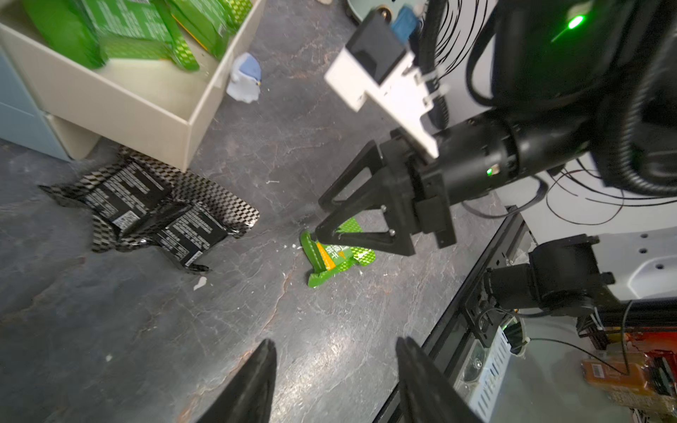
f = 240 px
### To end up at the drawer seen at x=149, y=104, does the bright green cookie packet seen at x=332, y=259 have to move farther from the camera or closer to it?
closer

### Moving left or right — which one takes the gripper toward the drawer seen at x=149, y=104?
left

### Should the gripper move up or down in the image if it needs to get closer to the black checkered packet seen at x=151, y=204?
up

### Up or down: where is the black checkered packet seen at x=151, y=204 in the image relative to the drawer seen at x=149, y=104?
down

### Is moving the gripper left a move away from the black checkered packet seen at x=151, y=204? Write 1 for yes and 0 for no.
0

